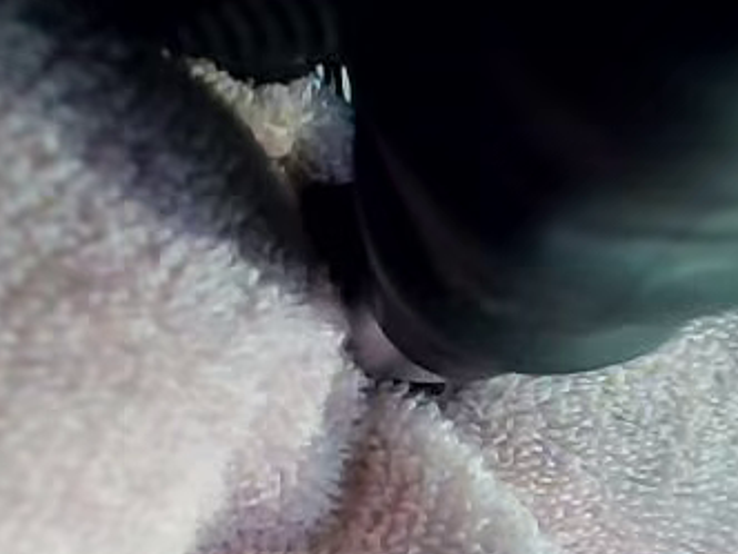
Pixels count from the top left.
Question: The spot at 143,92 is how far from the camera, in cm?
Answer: It's 8.9 cm away.

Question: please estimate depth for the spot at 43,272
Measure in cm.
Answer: Its depth is about 8.3 cm.

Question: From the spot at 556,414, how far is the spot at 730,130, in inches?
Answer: Estimated: 1.8 in.

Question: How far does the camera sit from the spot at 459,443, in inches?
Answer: Maybe 3.2 in.

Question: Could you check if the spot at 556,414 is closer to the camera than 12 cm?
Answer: yes

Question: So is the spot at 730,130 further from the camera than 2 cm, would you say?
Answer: yes

